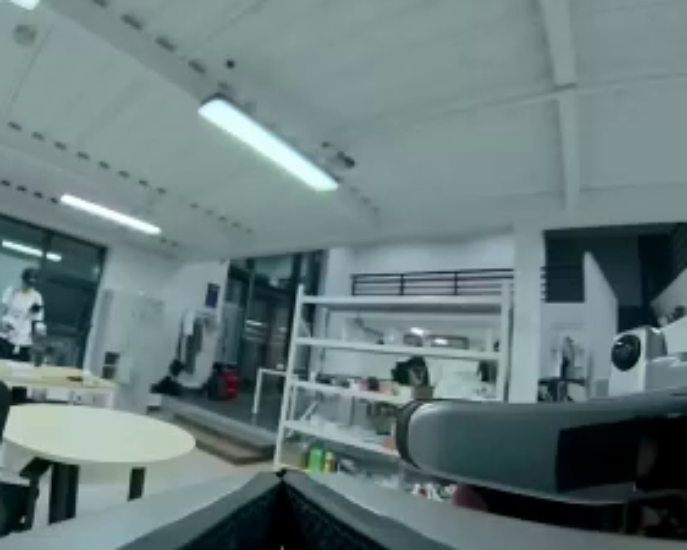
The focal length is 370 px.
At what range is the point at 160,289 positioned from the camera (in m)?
5.459

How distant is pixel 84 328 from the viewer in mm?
4681

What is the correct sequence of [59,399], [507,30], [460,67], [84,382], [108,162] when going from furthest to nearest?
1. [59,399]
2. [108,162]
3. [84,382]
4. [460,67]
5. [507,30]

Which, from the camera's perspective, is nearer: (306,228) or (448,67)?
(448,67)

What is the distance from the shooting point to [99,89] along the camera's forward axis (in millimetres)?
2131

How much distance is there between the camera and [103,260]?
16.106ft

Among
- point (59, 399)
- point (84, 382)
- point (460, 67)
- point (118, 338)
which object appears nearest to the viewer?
point (460, 67)

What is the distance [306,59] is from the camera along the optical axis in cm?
199.1

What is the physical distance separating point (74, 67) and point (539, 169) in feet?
11.623

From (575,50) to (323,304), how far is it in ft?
9.252

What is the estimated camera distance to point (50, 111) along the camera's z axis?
7.516 ft

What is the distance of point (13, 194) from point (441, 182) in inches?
210.36

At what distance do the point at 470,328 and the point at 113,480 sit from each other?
3471mm

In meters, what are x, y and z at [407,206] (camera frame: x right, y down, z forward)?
(0.663, -0.706, 3.835)

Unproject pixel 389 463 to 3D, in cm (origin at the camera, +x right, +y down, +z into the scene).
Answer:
(51.0, 186.8, 347.3)

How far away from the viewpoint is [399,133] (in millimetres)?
2642

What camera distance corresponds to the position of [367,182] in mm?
3393

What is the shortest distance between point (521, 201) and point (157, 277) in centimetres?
515.7

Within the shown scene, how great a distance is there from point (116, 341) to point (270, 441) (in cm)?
269.9

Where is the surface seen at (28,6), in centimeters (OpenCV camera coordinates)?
(-127.2, -119.3, 101.7)

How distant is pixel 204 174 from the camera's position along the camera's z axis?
11.323 ft

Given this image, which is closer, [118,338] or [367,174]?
[367,174]

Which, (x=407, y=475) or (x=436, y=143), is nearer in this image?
(x=436, y=143)
